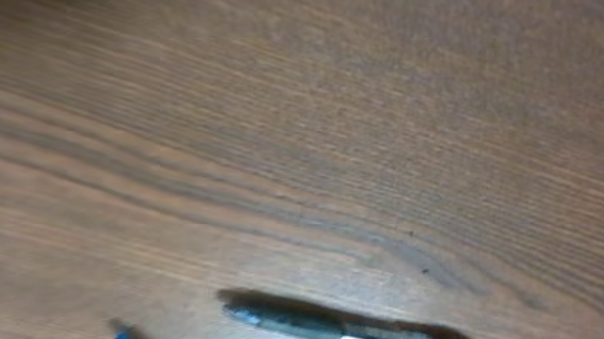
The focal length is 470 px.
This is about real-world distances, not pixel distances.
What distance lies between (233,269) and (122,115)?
0.085 metres

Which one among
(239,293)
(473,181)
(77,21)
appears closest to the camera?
(77,21)

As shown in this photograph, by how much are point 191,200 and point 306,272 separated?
6.5 centimetres

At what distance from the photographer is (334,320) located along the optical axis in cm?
22.5

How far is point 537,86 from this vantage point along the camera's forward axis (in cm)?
25.0

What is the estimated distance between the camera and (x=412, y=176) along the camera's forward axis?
0.235 meters

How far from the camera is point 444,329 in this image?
24.4 centimetres

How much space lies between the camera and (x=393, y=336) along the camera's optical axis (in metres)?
0.232

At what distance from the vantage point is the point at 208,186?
8.31 inches

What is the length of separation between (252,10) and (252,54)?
0.019 meters

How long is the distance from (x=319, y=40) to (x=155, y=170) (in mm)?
95

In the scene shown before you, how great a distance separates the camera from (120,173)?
20.1cm

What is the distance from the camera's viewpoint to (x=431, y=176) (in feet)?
0.779

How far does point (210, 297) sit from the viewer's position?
21.3cm

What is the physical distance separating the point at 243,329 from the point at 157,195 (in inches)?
2.96

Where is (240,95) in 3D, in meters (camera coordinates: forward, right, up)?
(0.213, -0.028, 0.033)

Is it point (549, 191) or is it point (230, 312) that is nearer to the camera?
point (230, 312)

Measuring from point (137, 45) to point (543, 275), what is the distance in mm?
231

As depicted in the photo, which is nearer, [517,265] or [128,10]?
[128,10]

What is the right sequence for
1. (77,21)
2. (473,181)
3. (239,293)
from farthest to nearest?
(473,181), (239,293), (77,21)

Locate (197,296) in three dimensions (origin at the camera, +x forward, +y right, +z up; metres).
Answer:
(0.212, -0.049, -0.059)

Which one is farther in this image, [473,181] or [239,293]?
[473,181]

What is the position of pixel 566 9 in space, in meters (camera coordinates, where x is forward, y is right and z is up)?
(0.252, 0.128, 0.078)
